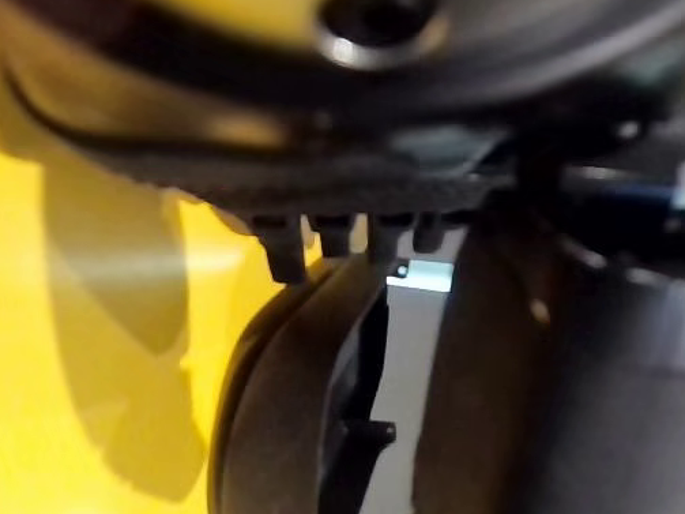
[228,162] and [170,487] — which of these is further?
[170,487]

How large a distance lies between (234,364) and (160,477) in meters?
0.045

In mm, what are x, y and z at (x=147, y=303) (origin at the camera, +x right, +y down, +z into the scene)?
(-49, 12, 104)

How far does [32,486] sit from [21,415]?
17 millimetres

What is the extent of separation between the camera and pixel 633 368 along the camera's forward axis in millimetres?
40

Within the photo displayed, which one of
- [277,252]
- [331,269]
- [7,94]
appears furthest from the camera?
[331,269]

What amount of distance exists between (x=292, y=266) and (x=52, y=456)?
6.8 centimetres

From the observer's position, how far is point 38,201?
0.243 ft

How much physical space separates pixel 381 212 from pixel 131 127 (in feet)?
0.137

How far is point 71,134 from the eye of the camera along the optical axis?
0.060m

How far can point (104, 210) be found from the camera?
0.088m

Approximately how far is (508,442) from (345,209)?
45 mm

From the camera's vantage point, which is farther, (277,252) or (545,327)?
(277,252)

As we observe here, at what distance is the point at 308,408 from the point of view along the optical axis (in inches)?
5.62

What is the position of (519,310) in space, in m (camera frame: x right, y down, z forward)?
(0.021, 0.006, 0.048)

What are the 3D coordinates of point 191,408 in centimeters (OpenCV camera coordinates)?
(-4.9, 4.9, 12.9)

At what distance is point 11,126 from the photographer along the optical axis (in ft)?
0.224

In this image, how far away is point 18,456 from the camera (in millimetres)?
75

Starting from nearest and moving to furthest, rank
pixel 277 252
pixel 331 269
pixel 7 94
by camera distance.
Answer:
1. pixel 7 94
2. pixel 277 252
3. pixel 331 269

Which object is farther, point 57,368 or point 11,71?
point 57,368

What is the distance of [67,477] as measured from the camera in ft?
0.284

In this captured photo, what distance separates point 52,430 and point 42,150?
2.15 inches

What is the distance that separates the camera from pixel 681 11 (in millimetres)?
41
